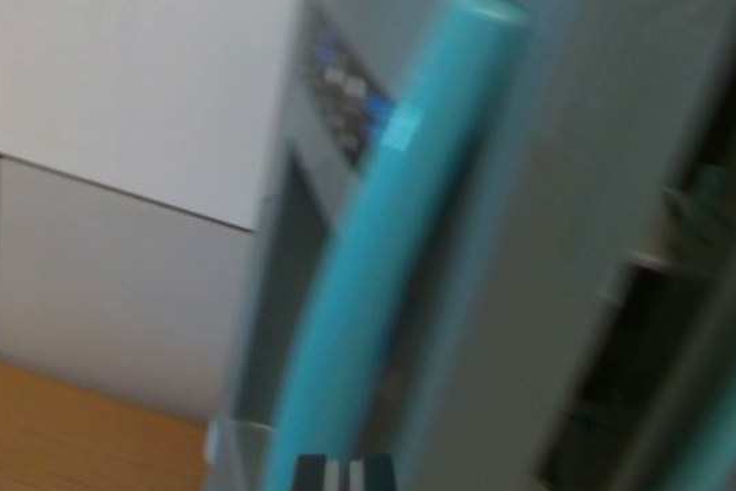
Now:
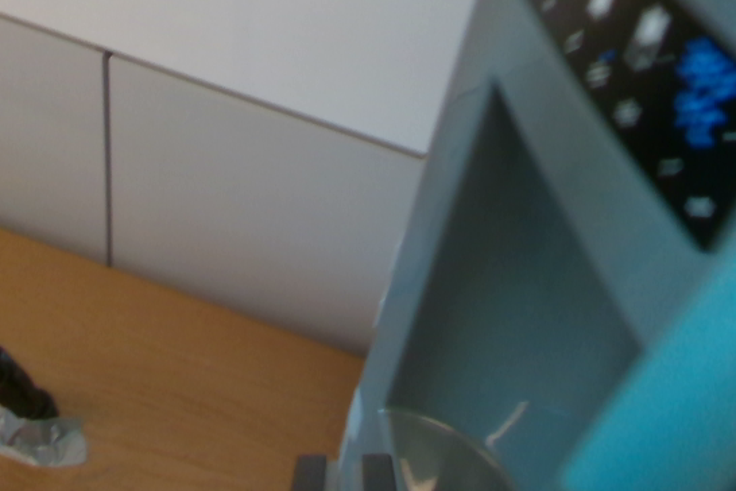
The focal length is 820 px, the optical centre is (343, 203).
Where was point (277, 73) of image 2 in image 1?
[150, 171]
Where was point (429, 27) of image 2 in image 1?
[277, 130]
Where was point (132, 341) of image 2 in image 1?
[12, 426]
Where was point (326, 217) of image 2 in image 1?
[198, 300]
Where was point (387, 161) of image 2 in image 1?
[249, 245]
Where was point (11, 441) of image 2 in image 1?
out of view
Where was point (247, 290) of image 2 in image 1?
[125, 376]
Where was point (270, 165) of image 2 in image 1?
[145, 254]
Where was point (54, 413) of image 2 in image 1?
out of view
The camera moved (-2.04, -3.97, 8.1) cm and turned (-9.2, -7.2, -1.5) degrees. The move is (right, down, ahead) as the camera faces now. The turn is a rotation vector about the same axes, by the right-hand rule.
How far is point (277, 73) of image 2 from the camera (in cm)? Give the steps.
Same point in image 1: (150, 171)
Lens distortion: small
Without the rotation = (150, 171) rotated by (9.2, 7.2, 1.5) degrees = (256, 35)
Disparity in y = 35 − 73 = -38 px
Pixels from centre = 35 − 203 = -168 px
Depth = (focal length × move down − pixels from centre × move ahead) ÷ disparity = (820 × (-3.97) − (-168) × 8.1) ÷ (-38) = (-3255.4 − (-1360.8)) ÷ (-38) = -1894.6 ÷ (-38) = 49.9 cm
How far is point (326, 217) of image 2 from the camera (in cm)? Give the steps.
Same point in image 1: (198, 300)
Lens distortion: small
Without the rotation = (198, 300) rotated by (9.2, 7.2, 1.5) degrees = (302, 165)
Disparity in y = 165 − 217 = -52 px
Pixels from centre = 165 − 203 = -38 px
Depth = (focal length × move down − pixels from centre × move ahead) ÷ disparity = (820 × (-3.97) − (-38) × 8.1) ÷ (-52) = (-3255.4 − (-307.8)) ÷ (-52) = -2947.6 ÷ (-52) = 56.7 cm
